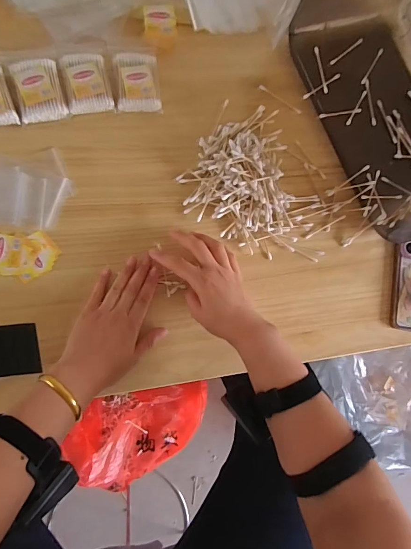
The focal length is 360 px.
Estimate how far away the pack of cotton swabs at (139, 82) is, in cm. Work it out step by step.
Opposite edges: (136, 52), (136, 112)
Physical size ~ 8.0 cm
Size in the image = 112 - 52 = 60 px
Distance from the camera = focal length * physical size / size in the image = 360 * 8.0 / 60 = 48.0 cm
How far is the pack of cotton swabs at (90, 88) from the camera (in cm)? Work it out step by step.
Opposite edges: (80, 53), (93, 114)
Physical size ~ 8.0 cm
Size in the image = sqrt((93 - 80)**2 + (114 - 53)**2) = 62 px
Distance from the camera = focal length * physical size / size in the image = 360 * 8.0 / 62 = 46.5 cm
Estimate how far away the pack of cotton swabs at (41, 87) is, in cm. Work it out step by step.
Opposite edges: (29, 58), (46, 122)
Physical size ~ 8.4 cm
Size in the image = sqrt((46 - 29)**2 + (122 - 58)**2) = 66 px
Distance from the camera = focal length * physical size / size in the image = 360 * 8.4 / 66 = 45.8 cm
